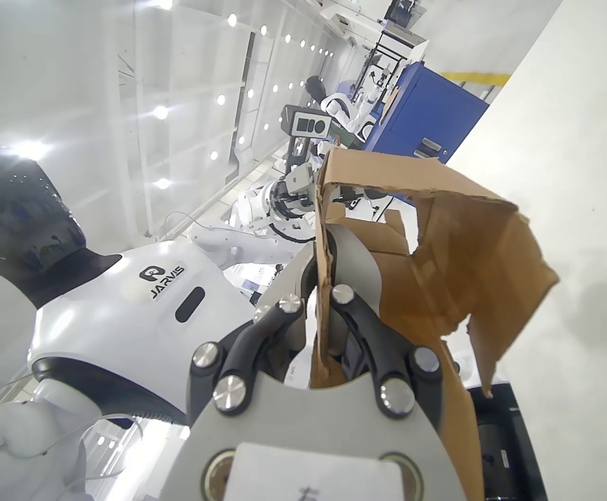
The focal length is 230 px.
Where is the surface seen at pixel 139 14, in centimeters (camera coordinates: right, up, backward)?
(-229.0, 296.6, -265.9)

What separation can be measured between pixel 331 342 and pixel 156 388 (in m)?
0.357

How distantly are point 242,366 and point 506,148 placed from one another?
0.609m

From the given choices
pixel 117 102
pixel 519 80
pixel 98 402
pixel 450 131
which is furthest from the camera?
pixel 117 102

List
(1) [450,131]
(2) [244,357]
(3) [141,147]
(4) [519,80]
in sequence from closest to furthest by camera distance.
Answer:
(2) [244,357], (4) [519,80], (1) [450,131], (3) [141,147]

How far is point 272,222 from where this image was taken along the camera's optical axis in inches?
14.62

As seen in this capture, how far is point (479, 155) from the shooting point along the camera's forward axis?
52.5 cm

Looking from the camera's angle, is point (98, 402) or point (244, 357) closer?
point (244, 357)

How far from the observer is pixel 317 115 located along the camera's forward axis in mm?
316

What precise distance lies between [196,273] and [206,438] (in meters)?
0.400

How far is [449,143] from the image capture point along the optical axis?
1.133 m

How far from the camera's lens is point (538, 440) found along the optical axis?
209 mm

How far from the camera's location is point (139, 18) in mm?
2686

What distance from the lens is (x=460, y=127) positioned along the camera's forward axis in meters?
1.087

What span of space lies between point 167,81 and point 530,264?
492.2 cm

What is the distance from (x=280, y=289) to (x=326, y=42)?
8.652 m

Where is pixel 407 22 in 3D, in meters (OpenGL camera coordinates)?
(2.103, 4.716, -4.713)

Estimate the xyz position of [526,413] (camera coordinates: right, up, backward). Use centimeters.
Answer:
(24.5, -20.0, -23.4)

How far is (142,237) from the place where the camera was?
4364 millimetres

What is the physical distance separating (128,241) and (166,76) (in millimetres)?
2966

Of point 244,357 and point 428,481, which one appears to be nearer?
point 428,481

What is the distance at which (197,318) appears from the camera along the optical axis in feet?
1.208

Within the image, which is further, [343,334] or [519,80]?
[519,80]
